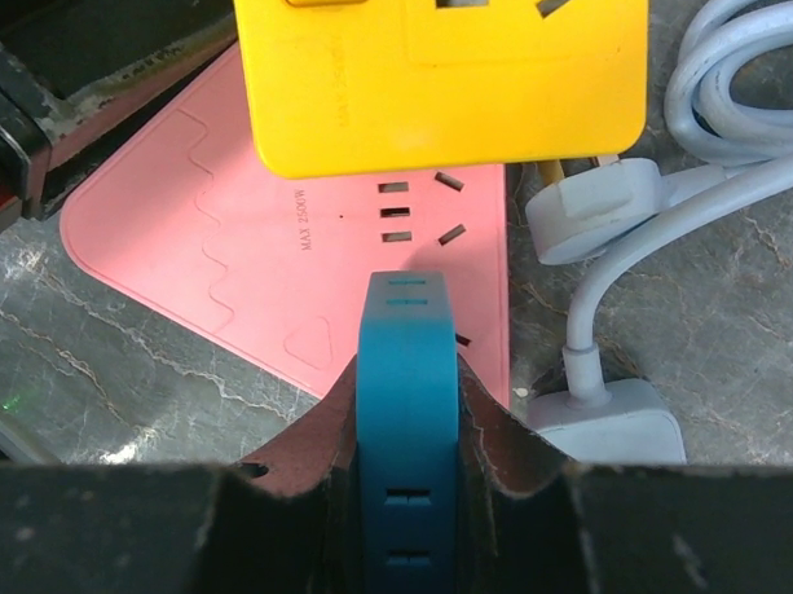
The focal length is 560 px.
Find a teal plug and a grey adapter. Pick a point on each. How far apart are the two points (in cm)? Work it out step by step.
Teal plug: pixel (408, 352), depth ≈ 9.4 cm
Grey adapter: pixel (609, 422), depth ≈ 15.6 cm
Difference across the image ≈ 6.1 cm
Depth difference = 15.6 - 9.4 = 6.2 cm
Distance = √(difference across the image² + depth difference²) = √(6.1² + 6.2²) = 8.7 cm
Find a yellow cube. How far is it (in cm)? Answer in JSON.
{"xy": [441, 79], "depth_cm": 8.0}
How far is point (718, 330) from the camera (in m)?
0.17
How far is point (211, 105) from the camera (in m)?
0.13
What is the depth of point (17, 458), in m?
0.23
